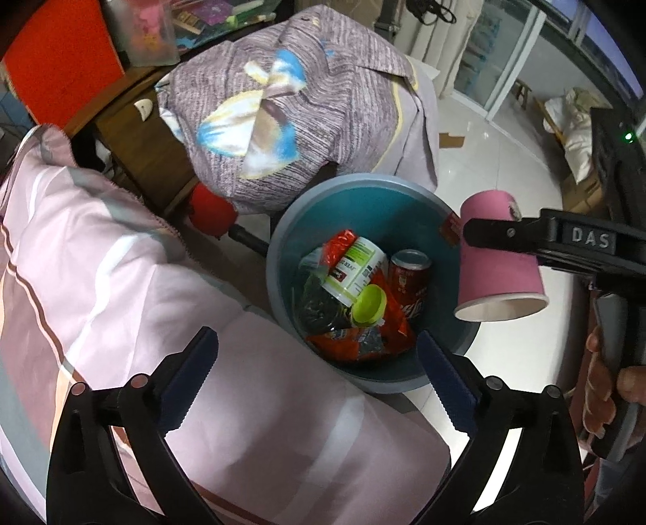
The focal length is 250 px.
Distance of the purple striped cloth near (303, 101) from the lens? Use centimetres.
22.1 centimetres.
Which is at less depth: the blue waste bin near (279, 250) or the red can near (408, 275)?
The blue waste bin.
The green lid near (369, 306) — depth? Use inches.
12.5 inches.
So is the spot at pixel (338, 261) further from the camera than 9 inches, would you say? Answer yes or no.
Yes.
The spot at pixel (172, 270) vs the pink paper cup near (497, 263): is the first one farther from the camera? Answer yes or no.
Yes.
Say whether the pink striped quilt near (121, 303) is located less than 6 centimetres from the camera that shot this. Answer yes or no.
No.
